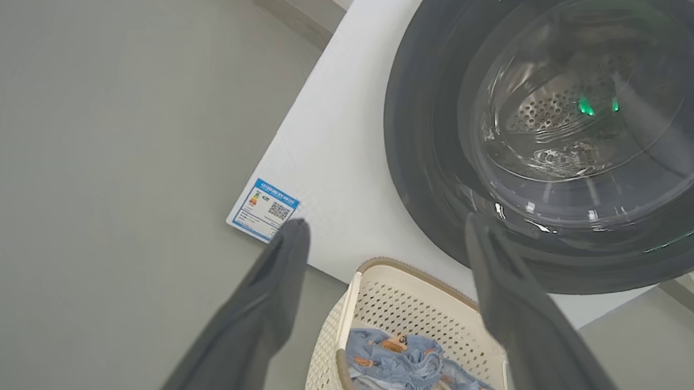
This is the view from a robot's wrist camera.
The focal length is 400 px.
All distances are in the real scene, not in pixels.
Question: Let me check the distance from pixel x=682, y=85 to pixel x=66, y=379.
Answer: 69.9 cm

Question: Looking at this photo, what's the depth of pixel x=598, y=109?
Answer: 43.7 cm

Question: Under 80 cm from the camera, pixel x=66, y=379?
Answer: yes

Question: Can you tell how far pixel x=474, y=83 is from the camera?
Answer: 41.1 cm

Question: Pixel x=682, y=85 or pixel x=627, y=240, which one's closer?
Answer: pixel x=682, y=85

